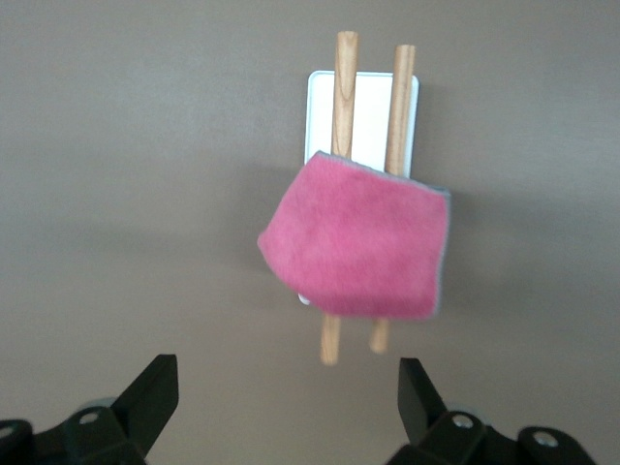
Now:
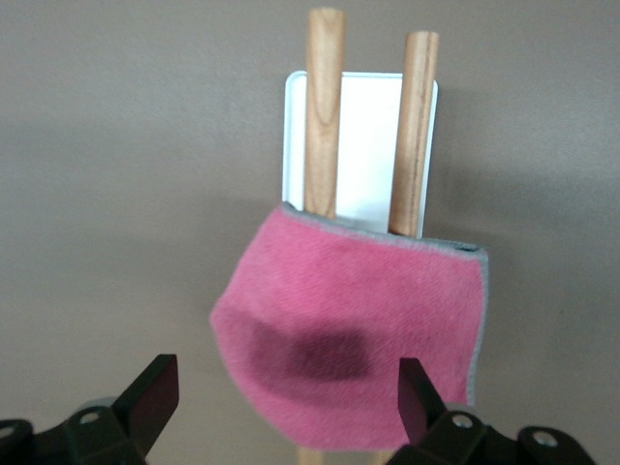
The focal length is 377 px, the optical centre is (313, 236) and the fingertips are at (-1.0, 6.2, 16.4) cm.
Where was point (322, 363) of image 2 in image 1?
[343, 253]
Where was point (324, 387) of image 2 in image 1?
[344, 269]
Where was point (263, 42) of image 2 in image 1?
[291, 49]
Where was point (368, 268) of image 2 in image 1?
[371, 193]
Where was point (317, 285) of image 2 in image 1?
[340, 199]
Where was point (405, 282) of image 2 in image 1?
[394, 203]
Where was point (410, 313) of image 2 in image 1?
[398, 223]
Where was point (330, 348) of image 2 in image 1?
[348, 242]
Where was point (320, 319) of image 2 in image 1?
[342, 222]
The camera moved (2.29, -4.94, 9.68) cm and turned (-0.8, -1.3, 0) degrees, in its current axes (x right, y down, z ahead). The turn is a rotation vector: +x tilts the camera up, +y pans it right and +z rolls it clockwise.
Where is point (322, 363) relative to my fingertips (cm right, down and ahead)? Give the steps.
In image 1: (343, 253)
Lens distortion: small
Corrected for the turn = (343, 253) rotated by (0.8, 1.3, 0) degrees = (352, 248)
Shift in y = 248 - 363 = -115 px
Pixels from centre = 248 - 236 = 12 px
Depth = (focal length * move down - pixels from centre * move ahead) / shift = (377 * (-4.94) - 12 * 9.68) / (-115) = (-1862.38 - 116.16) / (-115) = -1978.54 / (-115) = 17.2 cm
Right of the camera = (x - centre x) * depth / focal length = (322 - 313) * 17.2 / 377 = 0.4 cm
Down from the camera = (y - centre y) * depth / focal length = (363 - 236) * 17.2 / 377 = 5.8 cm
From the fingertips = (right, down, depth) - fingertips = (0.4, 5.8, 17.2) - (-1.0, 6.2, 16.4) = (1.4, -0.4, 0.8) cm
If I closed now, would that point be between the fingertips? maybe
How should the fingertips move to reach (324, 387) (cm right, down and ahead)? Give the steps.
In image 1: (344, 269)
Lens distortion: small
Corrected for the turn = (344, 269) rotated by (0.8, 1.3, 0) degrees = (353, 264)
Shift in y = 264 - 387 = -123 px
Pixels from centre = 264 - 236 = 28 px
Depth = (focal length * move down - pixels from centre * move ahead) / shift = (377 * (-4.94) - 28 * 9.68) / (-123) = (-1862.38 - 271.04) / (-123) = -2133.42 / (-123) = 17.3 cm
Right of the camera = (x - centre x) * depth / focal length = (324 - 313) * 17.3 / 377 = 0.5 cm
Down from the camera = (y - centre y) * depth / focal length = (387 - 236) * 17.3 / 377 = 6.9 cm
From the fingertips = (right, down, depth) - fingertips = (0.5, 6.9, 17.3) - (-1.0, 6.2, 16.4) = (1.5, 0.7, 0.9) cm
If I closed now, would that point be between the fingertips? maybe
